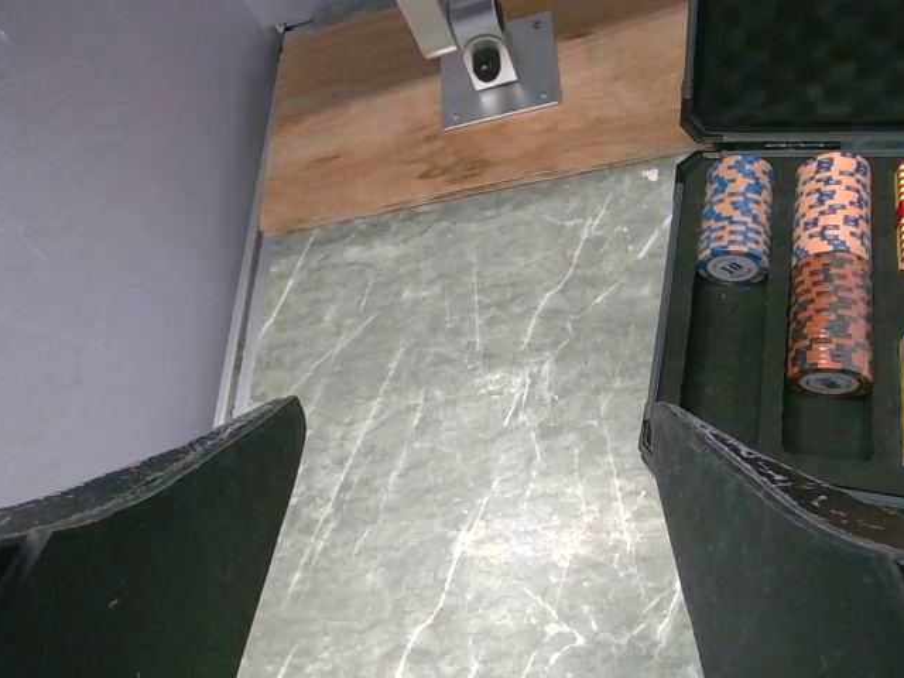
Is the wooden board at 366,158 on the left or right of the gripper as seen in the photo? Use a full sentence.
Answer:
To bring the tool in line with the wooden board at 366,158, nudge it left.
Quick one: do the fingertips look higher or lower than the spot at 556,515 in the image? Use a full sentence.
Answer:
The fingertips are higher in the image.
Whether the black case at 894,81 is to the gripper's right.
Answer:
yes
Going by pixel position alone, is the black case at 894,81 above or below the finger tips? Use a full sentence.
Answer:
In the 2D image, the black case at 894,81 is above the finger tips.
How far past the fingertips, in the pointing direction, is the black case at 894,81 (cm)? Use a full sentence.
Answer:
To be level with the black case at 894,81, the gripper must still advance 26.4 cm.
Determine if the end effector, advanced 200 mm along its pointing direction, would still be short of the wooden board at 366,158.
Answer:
yes
